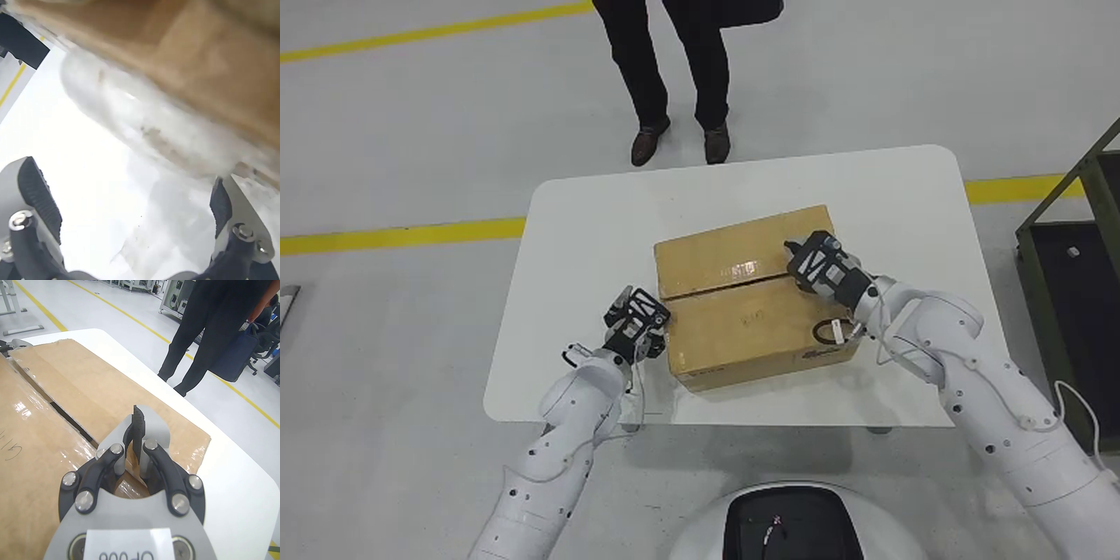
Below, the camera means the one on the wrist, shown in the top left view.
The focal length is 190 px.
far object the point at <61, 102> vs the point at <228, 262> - The point at <61, 102>
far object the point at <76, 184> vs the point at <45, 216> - The point at <76, 184>
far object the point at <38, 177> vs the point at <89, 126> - The point at <89, 126>
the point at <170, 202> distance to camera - 19.1 cm
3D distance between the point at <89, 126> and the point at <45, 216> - 20.3 cm
